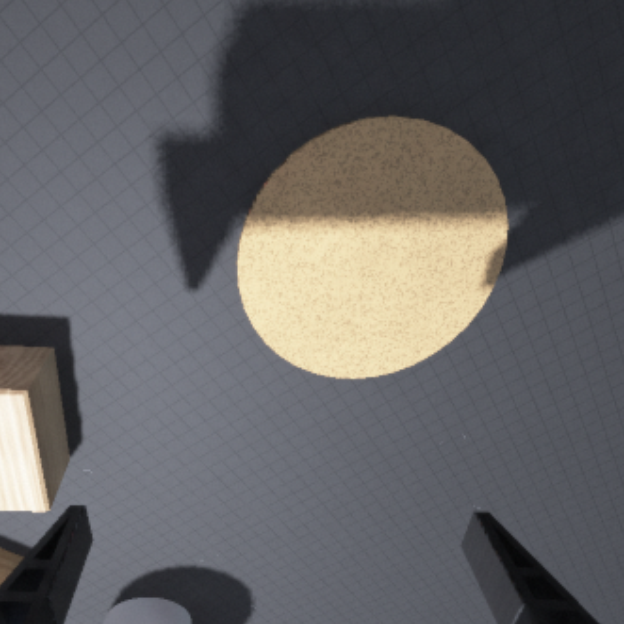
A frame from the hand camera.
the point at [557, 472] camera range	261 mm
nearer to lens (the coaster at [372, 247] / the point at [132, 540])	The coaster at [372, 247]
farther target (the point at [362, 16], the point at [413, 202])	The point at [413, 202]
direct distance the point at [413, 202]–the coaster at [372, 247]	21 mm
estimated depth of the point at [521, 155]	178 mm
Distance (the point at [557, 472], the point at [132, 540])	235 mm
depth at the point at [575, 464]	261 mm
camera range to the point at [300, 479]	230 mm
